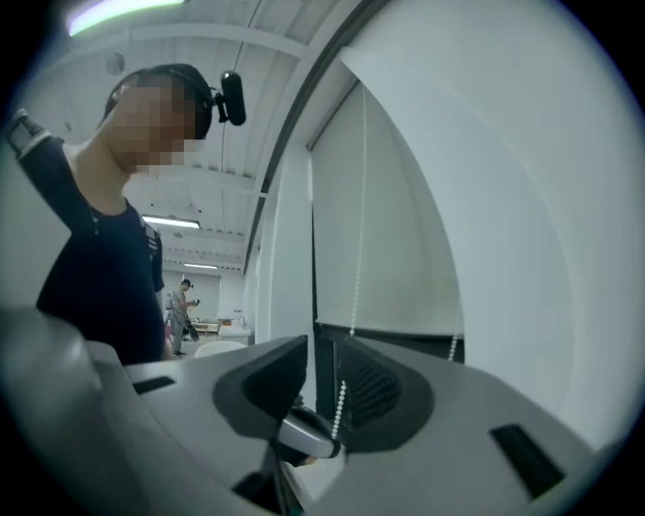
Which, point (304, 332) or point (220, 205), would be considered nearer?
point (304, 332)

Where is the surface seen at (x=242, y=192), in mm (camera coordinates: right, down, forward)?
(-1077, -893, 1882)

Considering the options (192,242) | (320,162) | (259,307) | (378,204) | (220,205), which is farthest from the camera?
(192,242)

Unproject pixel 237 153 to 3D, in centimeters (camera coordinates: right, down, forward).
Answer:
(-99.6, -123.4, 149.5)

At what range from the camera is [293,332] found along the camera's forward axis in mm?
745

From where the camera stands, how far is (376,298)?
0.50m

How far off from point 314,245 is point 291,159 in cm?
74.5

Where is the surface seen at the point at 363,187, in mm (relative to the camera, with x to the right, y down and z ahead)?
(173, -305, 620)

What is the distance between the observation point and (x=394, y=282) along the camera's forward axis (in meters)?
0.45

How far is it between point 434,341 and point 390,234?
0.34 meters

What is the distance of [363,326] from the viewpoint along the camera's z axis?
0.54m

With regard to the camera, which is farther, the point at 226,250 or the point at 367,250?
the point at 226,250

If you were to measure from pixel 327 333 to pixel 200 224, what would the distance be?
3.41 m

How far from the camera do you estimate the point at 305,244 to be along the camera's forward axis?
3.065ft

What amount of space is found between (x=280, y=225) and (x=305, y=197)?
30.4 cm

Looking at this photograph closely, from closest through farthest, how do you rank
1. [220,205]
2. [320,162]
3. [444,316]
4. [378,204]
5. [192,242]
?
[444,316] < [378,204] < [320,162] < [220,205] < [192,242]

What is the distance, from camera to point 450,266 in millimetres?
313

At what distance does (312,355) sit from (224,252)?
432.3cm

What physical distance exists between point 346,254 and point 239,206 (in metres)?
2.41

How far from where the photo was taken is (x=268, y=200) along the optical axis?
193.3 cm

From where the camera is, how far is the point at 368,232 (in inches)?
22.53

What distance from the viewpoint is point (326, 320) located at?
2.448 feet

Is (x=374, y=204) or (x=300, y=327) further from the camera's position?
(x=300, y=327)
